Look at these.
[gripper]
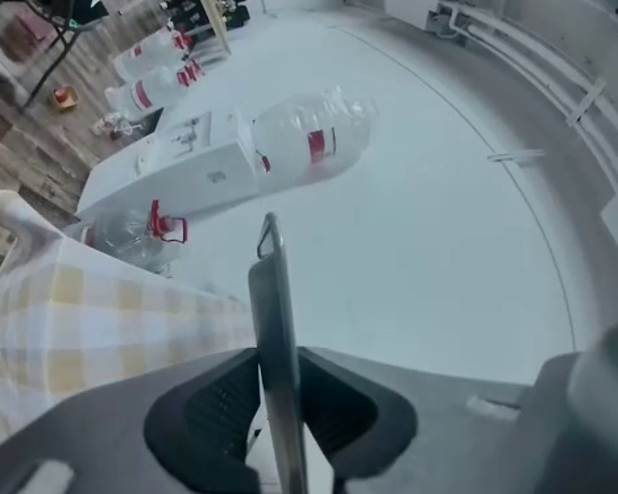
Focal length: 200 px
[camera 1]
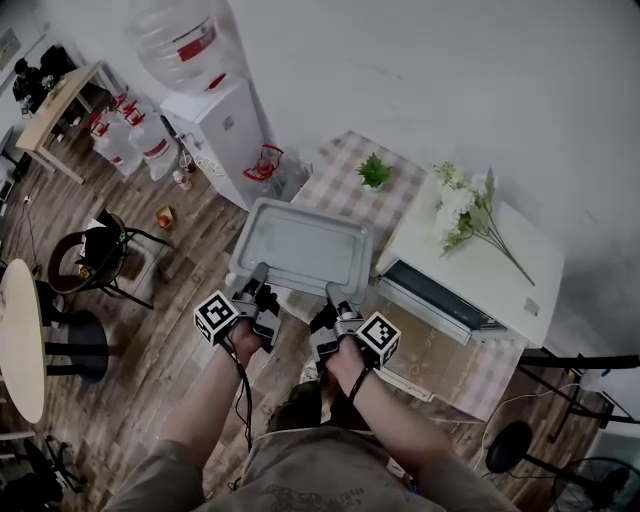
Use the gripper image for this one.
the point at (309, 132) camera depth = 65.3 cm.
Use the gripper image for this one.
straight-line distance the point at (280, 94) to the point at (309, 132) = 79.7 cm.
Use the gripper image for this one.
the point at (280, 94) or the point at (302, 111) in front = The point at (302, 111).
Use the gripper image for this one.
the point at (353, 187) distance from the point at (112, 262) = 81.7 cm.
